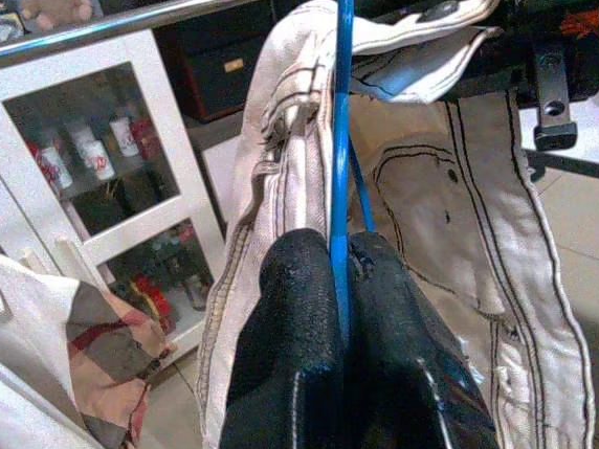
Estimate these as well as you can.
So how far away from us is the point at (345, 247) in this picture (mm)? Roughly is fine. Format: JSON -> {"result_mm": 83}
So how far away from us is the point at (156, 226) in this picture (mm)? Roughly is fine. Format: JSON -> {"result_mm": 943}
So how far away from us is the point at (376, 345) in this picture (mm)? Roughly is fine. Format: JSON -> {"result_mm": 64}
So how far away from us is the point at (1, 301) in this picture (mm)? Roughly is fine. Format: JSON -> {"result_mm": 340}
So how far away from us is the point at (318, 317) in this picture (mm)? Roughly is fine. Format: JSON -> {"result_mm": 64}
